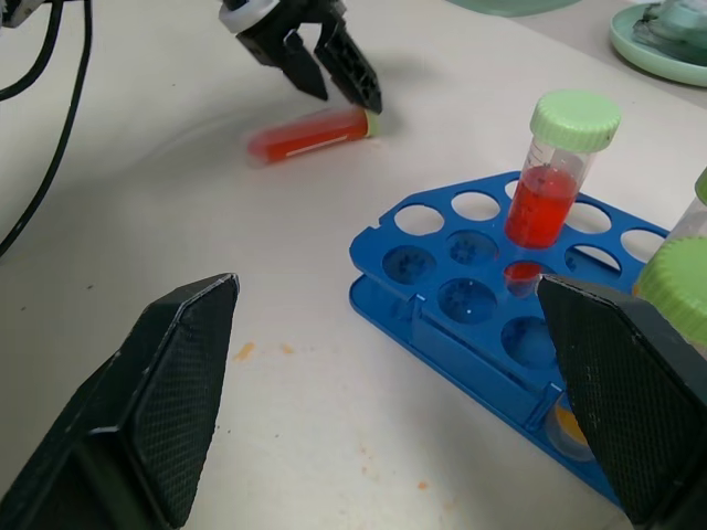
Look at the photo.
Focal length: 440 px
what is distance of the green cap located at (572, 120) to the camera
180 millimetres
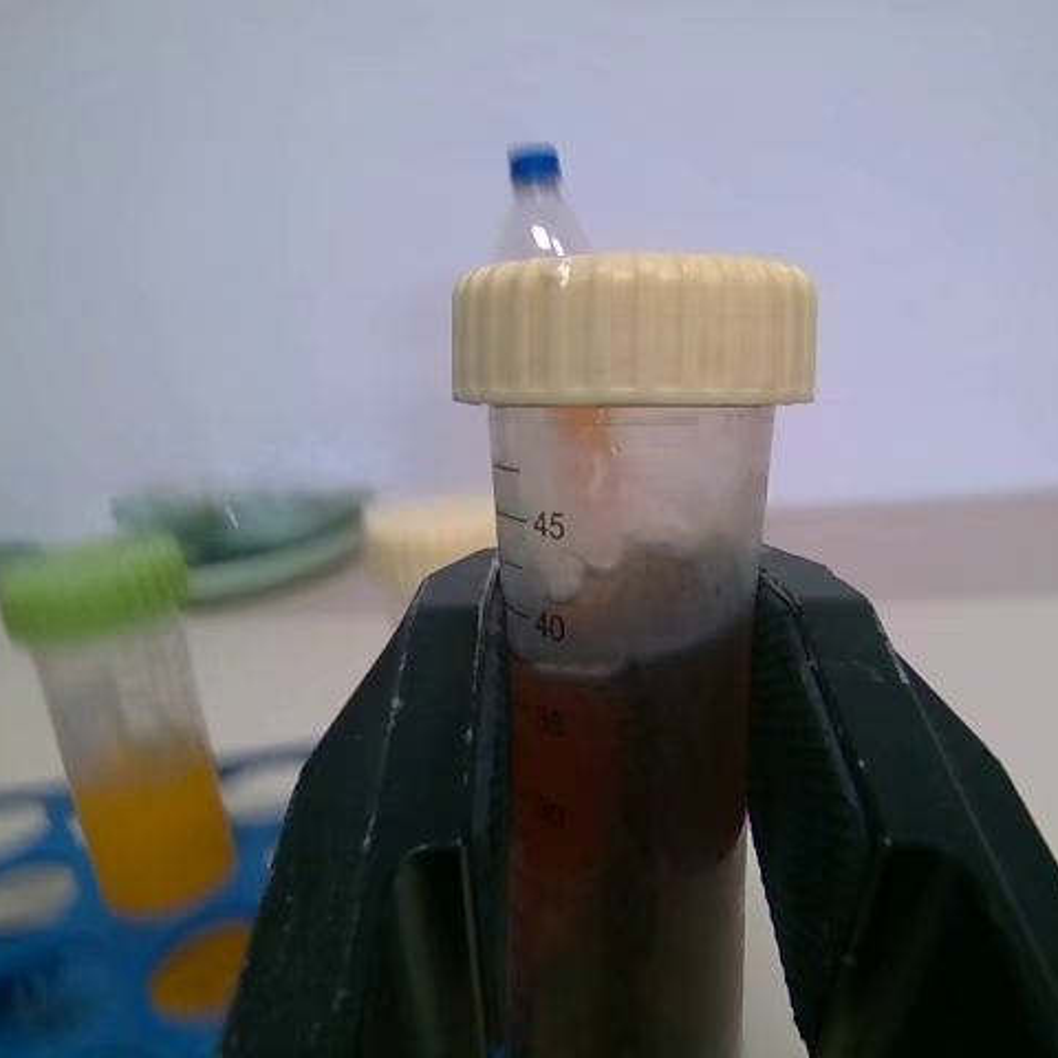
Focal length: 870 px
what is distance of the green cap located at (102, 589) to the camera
161 millimetres
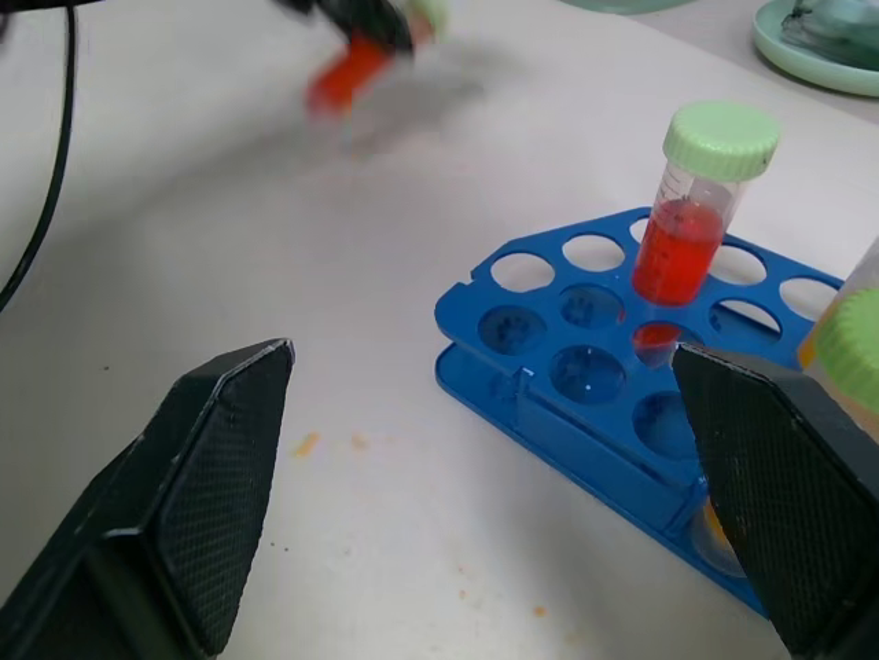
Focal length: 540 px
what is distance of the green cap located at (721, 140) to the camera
175 millimetres
